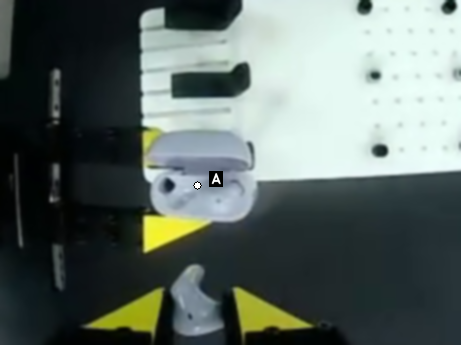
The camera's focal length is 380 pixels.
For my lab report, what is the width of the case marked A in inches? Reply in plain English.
Maybe 1.9 in.

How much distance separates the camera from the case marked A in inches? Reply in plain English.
Its depth is about 7.0 in.

